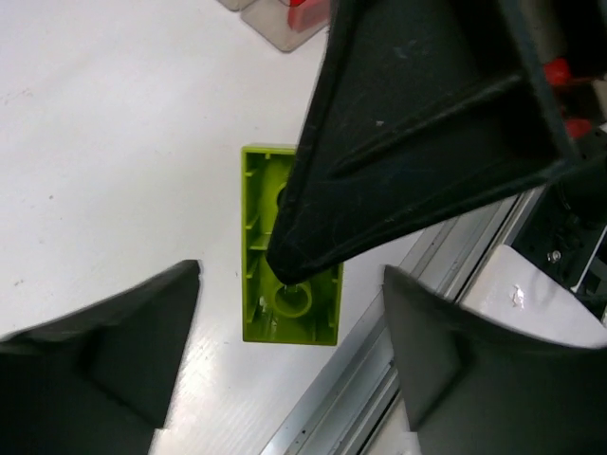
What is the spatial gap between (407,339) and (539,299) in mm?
322

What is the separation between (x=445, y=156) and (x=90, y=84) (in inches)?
15.41

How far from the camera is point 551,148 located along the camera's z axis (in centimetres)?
7.8

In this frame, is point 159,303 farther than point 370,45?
Yes

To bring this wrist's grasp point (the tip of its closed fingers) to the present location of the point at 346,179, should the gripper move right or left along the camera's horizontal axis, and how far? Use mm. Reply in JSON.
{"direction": "right", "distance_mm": 17}

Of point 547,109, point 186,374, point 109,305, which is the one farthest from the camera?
point 186,374

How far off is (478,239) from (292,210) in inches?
13.48

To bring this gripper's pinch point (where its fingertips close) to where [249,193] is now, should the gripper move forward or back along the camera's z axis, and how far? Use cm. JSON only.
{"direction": "back", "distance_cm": 2.9}

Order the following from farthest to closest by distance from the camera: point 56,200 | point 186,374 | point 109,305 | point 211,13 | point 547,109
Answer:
point 211,13, point 56,200, point 186,374, point 109,305, point 547,109

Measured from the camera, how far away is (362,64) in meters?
0.09

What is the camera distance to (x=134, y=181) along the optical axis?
34.2cm

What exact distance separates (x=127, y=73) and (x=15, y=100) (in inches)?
4.11

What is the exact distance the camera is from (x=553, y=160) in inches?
3.10

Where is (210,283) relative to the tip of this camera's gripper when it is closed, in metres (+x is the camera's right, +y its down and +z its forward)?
(-0.075, 0.029, 0.173)

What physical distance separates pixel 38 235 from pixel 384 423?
0.33 metres

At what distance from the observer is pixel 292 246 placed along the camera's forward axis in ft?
0.35

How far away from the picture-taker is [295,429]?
0.983 ft

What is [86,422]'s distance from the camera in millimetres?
72

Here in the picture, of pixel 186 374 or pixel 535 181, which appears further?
pixel 186 374

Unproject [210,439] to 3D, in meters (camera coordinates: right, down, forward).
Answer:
(-0.072, 0.162, 0.287)

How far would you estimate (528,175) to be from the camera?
82mm

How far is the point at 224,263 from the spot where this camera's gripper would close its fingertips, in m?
0.19

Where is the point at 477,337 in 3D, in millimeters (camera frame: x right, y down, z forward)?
(35, 22, 75)

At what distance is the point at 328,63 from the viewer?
0.09 meters

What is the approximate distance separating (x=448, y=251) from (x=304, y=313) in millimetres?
285

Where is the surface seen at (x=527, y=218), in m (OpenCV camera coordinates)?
(0.232, -0.013, 0.381)

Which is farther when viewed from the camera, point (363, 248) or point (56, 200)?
point (56, 200)
